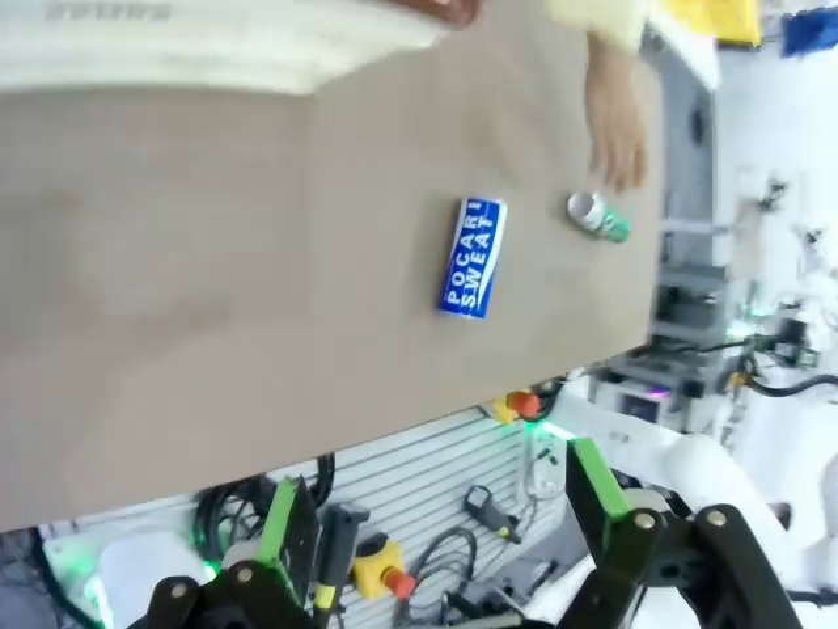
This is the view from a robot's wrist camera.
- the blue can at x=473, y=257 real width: 5.0 centimeters
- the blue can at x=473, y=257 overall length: 13.0 centimeters
